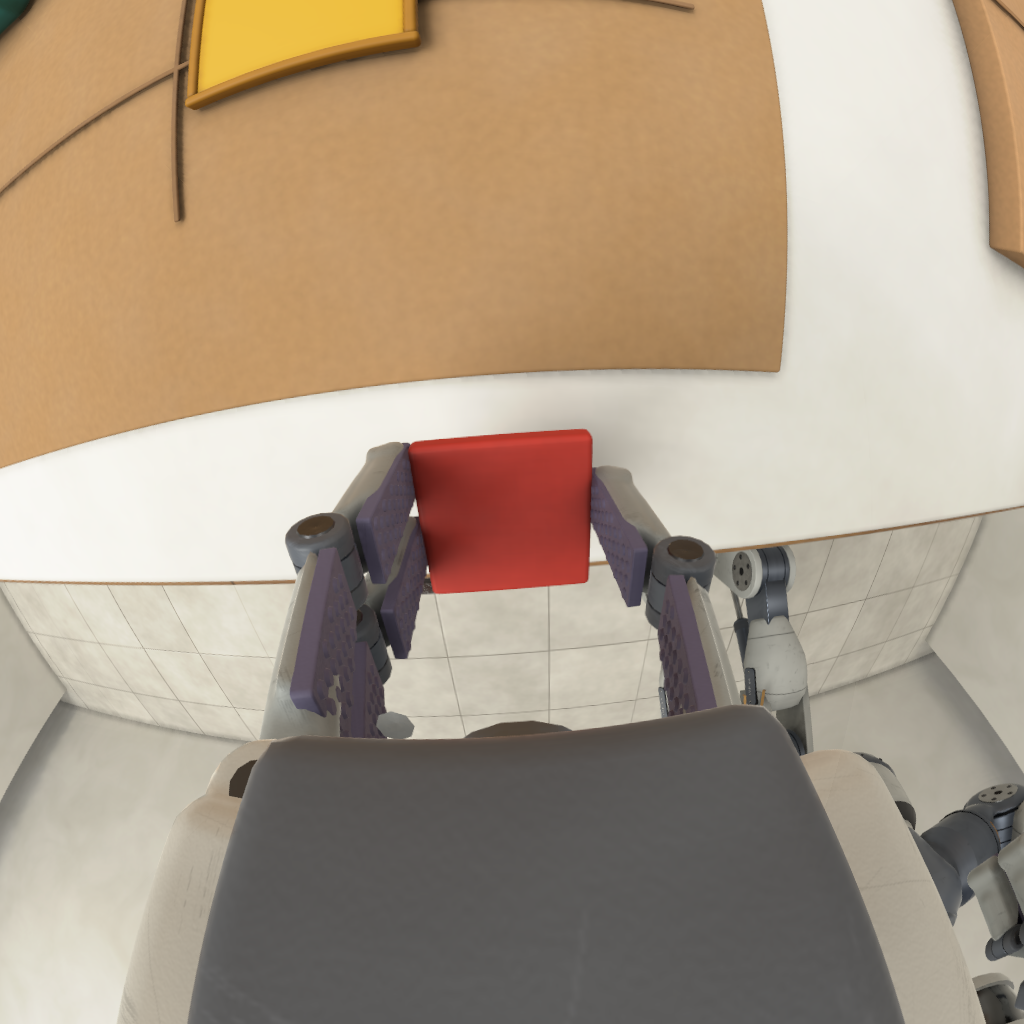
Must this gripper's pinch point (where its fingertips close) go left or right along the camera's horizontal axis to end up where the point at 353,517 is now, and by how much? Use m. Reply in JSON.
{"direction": "left", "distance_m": 0.035}

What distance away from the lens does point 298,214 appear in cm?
13.8

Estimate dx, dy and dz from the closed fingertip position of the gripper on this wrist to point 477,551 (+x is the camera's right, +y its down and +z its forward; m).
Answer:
(-0.009, 0.009, 0.015)

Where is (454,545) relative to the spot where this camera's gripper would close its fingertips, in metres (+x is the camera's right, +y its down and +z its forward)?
(-0.017, 0.007, 0.014)

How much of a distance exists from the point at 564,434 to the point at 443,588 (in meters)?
0.067

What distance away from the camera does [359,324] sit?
0.532 ft

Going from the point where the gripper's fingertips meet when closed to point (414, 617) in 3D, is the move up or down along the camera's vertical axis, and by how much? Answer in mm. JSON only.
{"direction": "down", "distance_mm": 27}

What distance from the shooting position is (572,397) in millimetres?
185

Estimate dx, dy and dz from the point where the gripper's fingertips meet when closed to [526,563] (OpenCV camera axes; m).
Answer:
(0.007, 0.013, 0.019)

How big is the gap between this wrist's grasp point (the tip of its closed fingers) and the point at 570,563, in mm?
32

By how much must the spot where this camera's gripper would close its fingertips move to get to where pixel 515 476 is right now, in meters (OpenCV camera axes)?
(0.003, -0.014, 0.003)

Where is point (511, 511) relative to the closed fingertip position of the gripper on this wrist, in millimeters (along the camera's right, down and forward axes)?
(2, -4, 9)

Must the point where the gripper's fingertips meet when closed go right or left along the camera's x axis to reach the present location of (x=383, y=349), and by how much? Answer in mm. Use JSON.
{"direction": "left", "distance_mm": 49}

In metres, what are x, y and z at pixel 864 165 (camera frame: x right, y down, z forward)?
(0.170, -0.168, 0.127)

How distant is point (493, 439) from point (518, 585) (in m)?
0.053

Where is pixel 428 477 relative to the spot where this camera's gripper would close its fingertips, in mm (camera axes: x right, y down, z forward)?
(-23, -14, 2)

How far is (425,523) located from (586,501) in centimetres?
5.1

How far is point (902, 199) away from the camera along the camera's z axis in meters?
0.133

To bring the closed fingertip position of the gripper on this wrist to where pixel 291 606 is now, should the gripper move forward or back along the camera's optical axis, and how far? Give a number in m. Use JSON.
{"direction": "back", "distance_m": 0.057}

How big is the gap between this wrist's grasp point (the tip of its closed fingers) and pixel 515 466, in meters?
0.018
